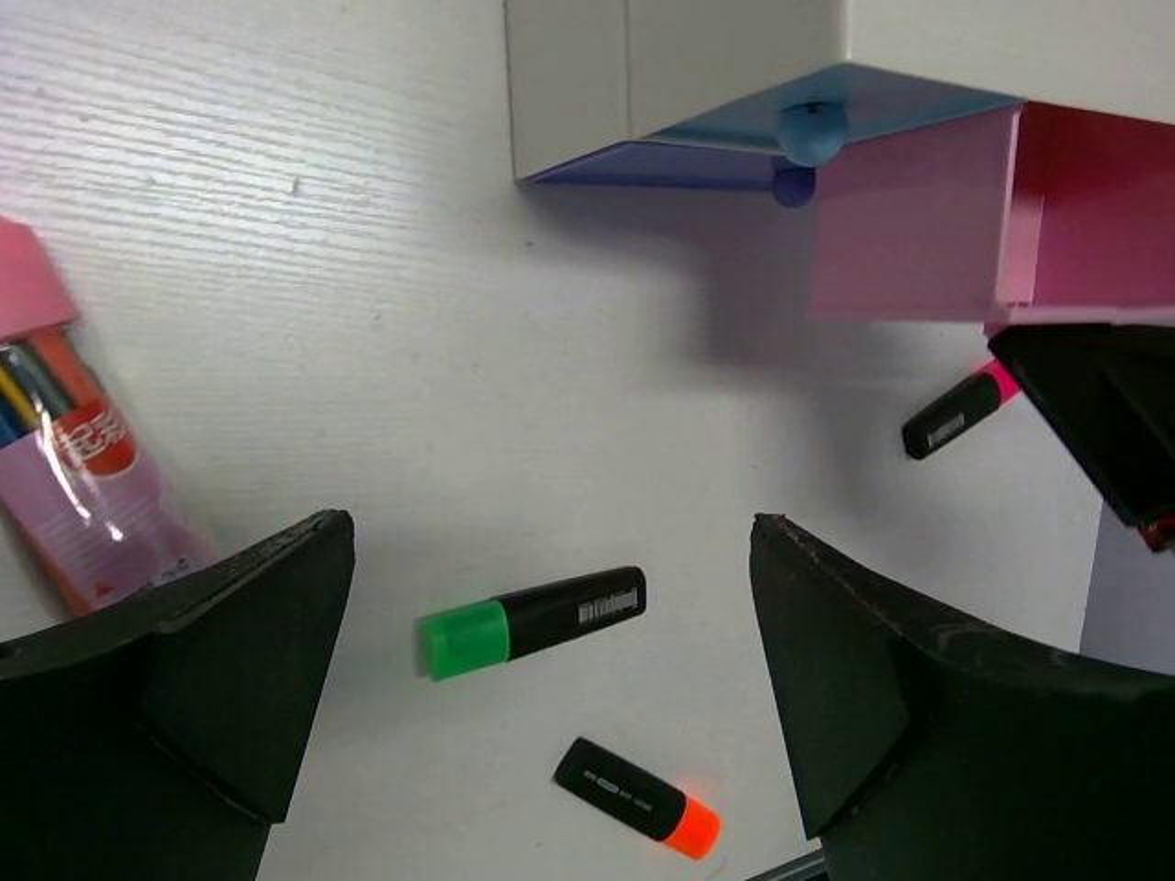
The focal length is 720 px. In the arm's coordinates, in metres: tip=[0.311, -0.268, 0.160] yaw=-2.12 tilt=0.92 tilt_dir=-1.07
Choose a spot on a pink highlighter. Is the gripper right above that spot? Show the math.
Pink highlighter: pixel (957, 412)
Where the gripper would land: (354, 451)
Gap right in the picture ≈ 0.351 m
Gap up in the picture ≈ 0.004 m
Picture right, in the arm's axes = (cos(yaw), sin(yaw)) = (cos(-2.12), sin(-2.12)) = (-0.522, -0.853)
Picture up, in the arm's axes = (-sin(yaw), cos(yaw)) = (0.853, -0.522)
Move = gap right × picture right + gap up × picture up = 0.351 × (-0.522, -0.853) + 0.004 × (0.853, -0.522) = (-0.180, -0.301) m
Goal = tip + move = (0.311, -0.268) + (-0.180, -0.301) = (0.131, -0.569) m
Length of the move = √((-0.180)² + (-0.301)²) = 0.351 m
Lined up (within 0.02 m)? 0.351 ≥ 0.02, so no
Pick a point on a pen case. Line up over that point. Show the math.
Pen case: pixel (83, 494)
Where the gripper would land: (354, 451)
Gap right in the picture ≈ -0.084 m
Gap up in the picture ≈ -0.002 m
Picture right, in the arm's axes = (cos(yaw), sin(yaw)) = (cos(-2.12), sin(-2.12)) = (-0.522, -0.853)
Picture up, in the arm's axes = (-sin(yaw), cos(yaw)) = (0.853, -0.522)
Move = gap right × picture right + gap up × picture up = -0.084 × (-0.522, -0.853) + (-0.002) × (0.853, -0.522) = (0.042, 0.073) m
Goal = tip + move = (0.311, -0.268) + (0.042, 0.073) = (0.353, -0.195) m
Length of the move = √(0.042² + 0.073²) = 0.084 m
Lined up to begin with (within 0.02 m)? 0.084 ≥ 0.02, so no
